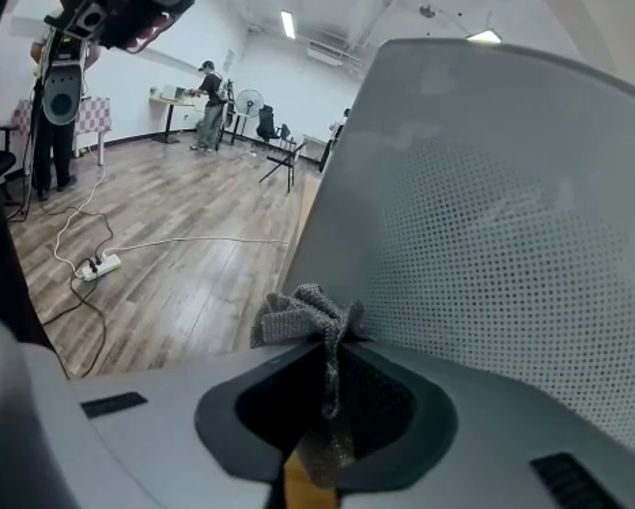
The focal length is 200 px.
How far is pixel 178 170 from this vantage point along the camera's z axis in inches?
88.07

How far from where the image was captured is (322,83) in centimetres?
418.4

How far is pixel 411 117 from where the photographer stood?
0.228ft

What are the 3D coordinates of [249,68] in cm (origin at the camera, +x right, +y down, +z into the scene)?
(-184.2, -463.0, 394.6)

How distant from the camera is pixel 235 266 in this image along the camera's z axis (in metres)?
1.374

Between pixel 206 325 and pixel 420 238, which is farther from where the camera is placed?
pixel 206 325

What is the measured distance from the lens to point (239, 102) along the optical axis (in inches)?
169.49

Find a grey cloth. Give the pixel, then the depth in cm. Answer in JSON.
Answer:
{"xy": [310, 320], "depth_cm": 10.4}

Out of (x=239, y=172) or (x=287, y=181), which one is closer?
(x=239, y=172)

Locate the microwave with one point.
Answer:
(541, 259)

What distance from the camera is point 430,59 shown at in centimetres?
5.8

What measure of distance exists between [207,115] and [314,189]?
355.9 centimetres

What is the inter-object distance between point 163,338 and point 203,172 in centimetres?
234.3

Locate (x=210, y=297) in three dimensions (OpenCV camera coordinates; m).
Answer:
(-0.606, 0.246, 1.102)

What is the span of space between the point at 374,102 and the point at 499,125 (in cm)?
6.2

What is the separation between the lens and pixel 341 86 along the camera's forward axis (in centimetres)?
419.5

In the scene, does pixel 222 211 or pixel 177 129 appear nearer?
pixel 222 211

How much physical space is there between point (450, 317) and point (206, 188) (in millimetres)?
2551

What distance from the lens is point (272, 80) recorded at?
4.142 metres
